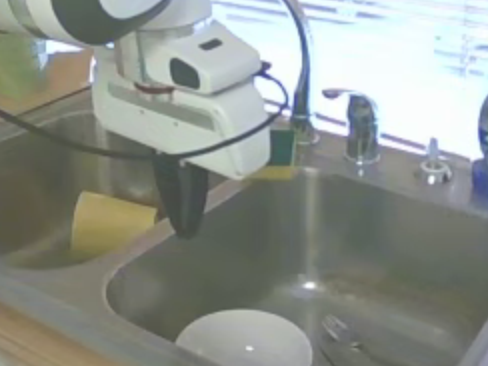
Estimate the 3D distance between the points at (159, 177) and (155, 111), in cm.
7.7
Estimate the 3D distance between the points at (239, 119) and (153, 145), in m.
0.131
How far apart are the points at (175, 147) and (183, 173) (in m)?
0.031
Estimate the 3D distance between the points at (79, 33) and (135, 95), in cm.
16.8
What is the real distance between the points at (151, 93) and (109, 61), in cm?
7.5
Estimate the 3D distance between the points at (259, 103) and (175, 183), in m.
0.145
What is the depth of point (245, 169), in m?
0.646
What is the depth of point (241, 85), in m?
0.644
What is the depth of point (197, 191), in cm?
72.0
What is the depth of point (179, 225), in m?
0.764
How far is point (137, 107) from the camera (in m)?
0.712
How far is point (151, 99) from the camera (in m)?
0.697
